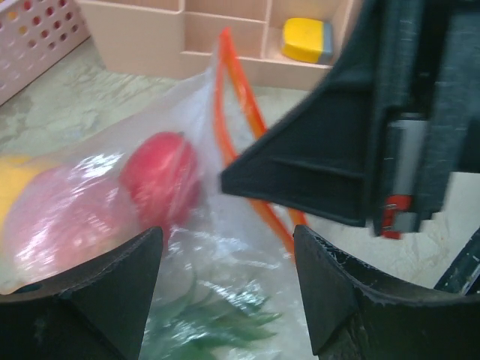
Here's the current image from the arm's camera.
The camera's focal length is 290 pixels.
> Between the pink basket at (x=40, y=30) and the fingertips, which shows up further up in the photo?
the pink basket at (x=40, y=30)
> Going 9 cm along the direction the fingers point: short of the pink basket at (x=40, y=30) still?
yes
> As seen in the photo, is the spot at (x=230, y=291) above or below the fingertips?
below
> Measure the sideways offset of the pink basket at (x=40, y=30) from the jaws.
left: 6.8 in
